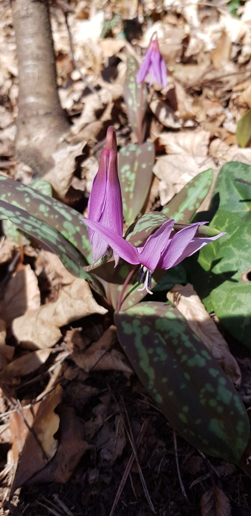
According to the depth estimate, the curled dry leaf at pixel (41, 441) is 6.2 in from the camera.
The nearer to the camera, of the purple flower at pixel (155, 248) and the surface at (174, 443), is the purple flower at pixel (155, 248).
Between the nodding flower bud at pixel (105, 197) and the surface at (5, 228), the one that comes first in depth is the nodding flower bud at pixel (105, 197).
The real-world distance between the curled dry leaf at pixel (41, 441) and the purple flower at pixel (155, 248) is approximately 4.0 in.
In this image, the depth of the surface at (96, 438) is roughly 6.2 in.
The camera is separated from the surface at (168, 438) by 6.2 in.
